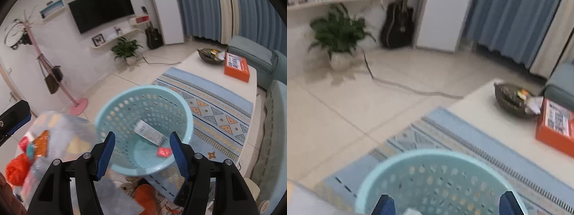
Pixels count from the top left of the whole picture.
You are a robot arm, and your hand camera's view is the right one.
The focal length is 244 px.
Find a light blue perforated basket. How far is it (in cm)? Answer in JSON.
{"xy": [472, 162], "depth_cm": 43.3}
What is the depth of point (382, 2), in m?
1.911
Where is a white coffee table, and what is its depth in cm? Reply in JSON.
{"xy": [528, 134], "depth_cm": 103.1}
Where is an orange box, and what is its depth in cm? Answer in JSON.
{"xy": [560, 127], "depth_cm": 102.4}
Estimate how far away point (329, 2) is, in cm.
141.3
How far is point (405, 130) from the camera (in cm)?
85.1
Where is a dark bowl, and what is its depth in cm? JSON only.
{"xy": [513, 96], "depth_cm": 113.2}
